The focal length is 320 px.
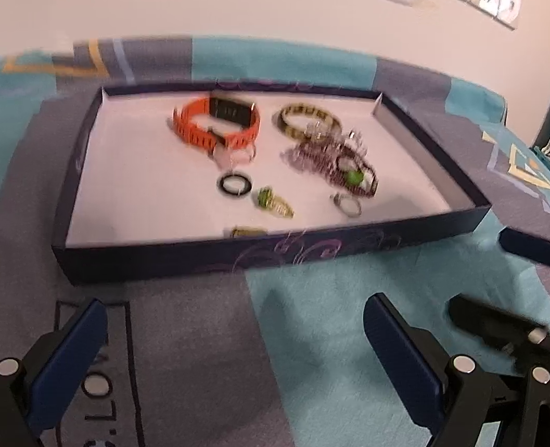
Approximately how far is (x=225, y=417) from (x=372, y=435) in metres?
0.07

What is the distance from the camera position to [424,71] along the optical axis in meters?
0.43

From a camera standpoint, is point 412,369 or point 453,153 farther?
point 453,153

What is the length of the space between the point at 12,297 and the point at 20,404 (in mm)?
115

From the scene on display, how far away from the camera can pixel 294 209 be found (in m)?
0.21

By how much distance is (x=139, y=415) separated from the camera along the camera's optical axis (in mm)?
109

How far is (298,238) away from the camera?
160 mm

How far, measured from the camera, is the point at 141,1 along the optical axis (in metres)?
0.27

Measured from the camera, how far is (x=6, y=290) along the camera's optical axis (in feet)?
0.41

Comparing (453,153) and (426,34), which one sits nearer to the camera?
(453,153)

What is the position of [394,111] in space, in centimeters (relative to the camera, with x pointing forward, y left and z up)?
(31.5, -13.2, 11.9)

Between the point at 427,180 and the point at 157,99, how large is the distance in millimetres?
259

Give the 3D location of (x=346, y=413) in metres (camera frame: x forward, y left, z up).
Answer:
(0.128, -0.036, -0.089)

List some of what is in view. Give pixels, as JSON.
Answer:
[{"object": "orange watch", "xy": [213, 122]}]

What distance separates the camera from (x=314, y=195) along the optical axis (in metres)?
0.23

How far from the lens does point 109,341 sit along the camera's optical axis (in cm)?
12.8

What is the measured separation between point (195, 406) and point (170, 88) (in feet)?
0.83

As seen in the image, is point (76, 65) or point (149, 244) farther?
point (76, 65)
